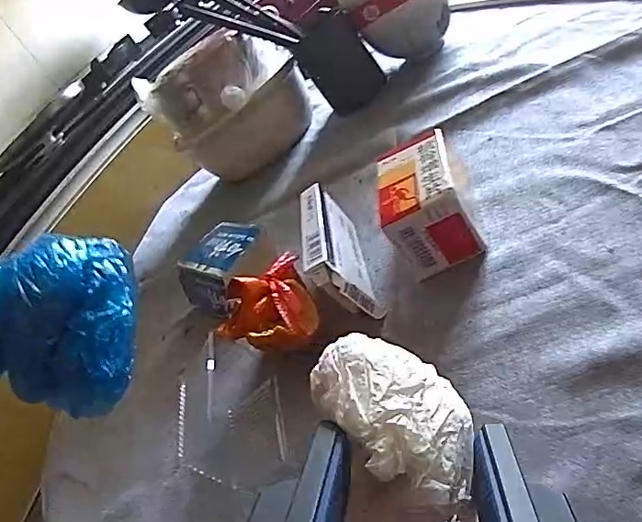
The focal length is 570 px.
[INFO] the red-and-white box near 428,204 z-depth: 30.3 cm
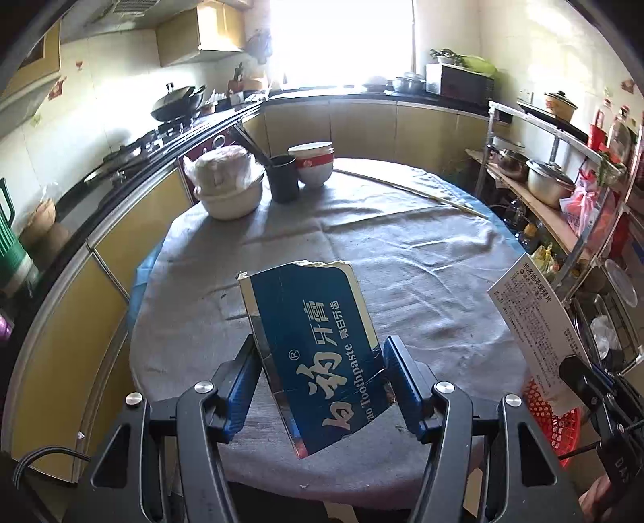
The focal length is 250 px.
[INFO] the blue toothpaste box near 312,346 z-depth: 10.5 cm
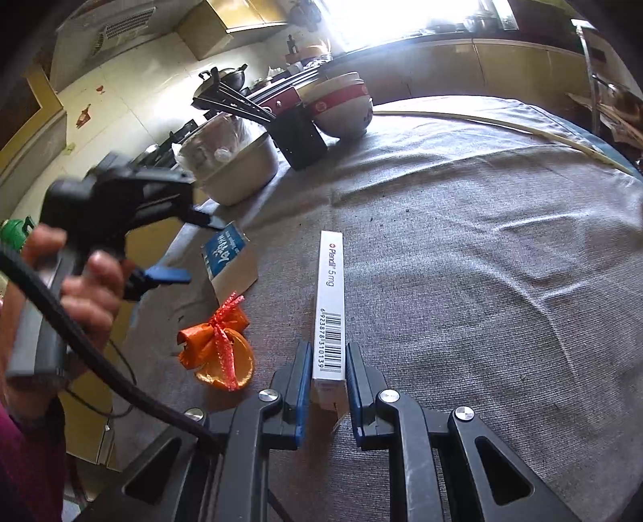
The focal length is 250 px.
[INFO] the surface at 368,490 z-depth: 9.7 cm
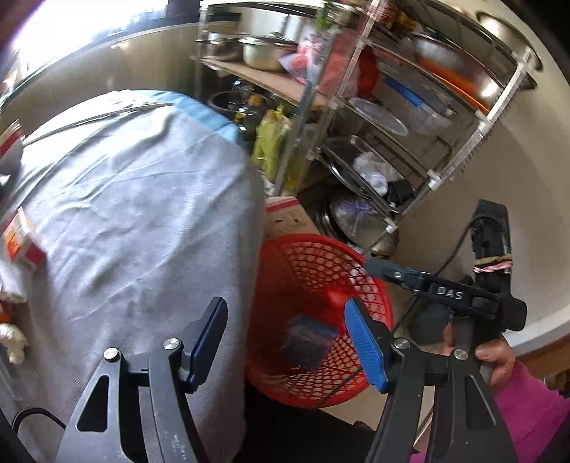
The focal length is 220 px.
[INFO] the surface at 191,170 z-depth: 26.4 cm
